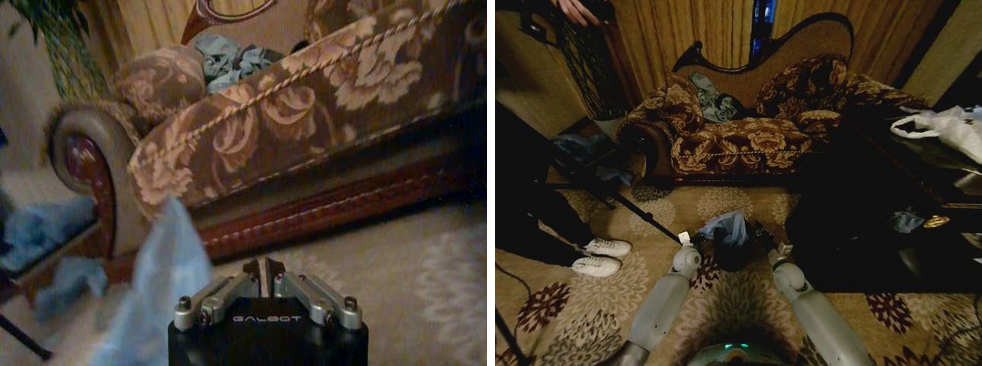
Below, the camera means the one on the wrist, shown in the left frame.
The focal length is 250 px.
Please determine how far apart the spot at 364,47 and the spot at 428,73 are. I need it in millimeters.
144mm
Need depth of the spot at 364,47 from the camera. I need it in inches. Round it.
23in
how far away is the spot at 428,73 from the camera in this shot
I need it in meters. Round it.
0.55m
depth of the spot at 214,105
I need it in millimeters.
702mm
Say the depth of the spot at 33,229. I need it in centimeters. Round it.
128cm
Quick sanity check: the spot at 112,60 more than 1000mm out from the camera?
yes
